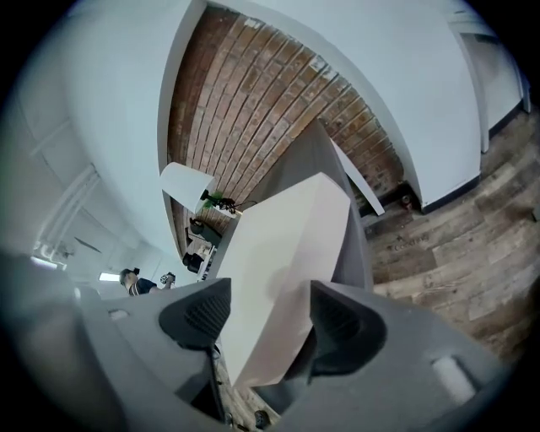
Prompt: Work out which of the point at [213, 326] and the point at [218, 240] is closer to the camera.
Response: The point at [213, 326].

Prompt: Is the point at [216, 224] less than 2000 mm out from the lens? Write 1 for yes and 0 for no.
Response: 1

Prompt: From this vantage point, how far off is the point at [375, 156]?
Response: 538 mm.

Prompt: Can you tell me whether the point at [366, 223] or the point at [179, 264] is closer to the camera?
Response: The point at [366, 223].

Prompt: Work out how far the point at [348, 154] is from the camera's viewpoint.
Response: 580 mm.

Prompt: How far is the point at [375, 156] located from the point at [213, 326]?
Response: 862 mm.

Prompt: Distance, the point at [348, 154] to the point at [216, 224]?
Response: 1483 mm.

